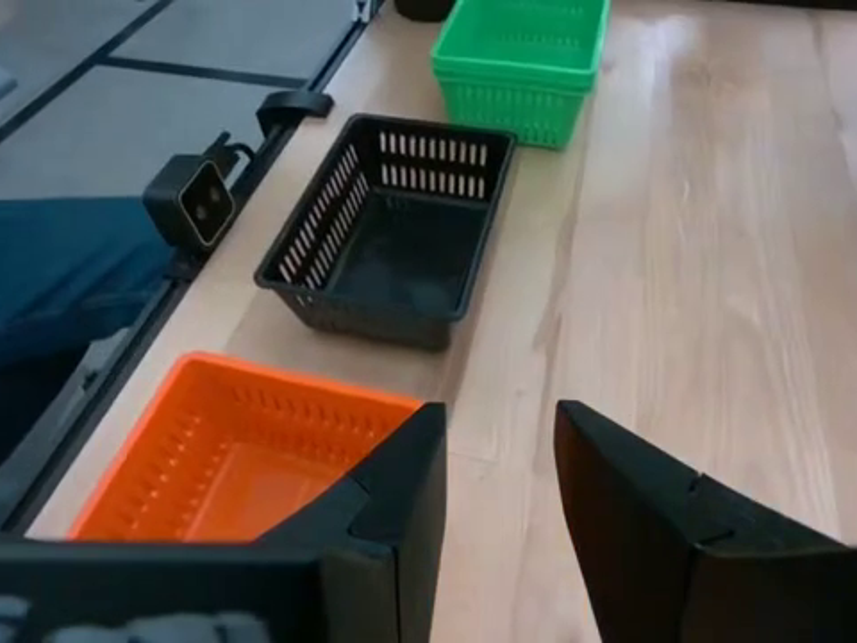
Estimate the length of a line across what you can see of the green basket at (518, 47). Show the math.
True span ≈ 10.9 cm
Edge pixels: (434, 74), (597, 74)
Span in the image = 597 - 434 = 163 px
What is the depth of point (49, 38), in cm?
227.3
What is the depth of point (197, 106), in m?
1.918
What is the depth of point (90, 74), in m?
2.081
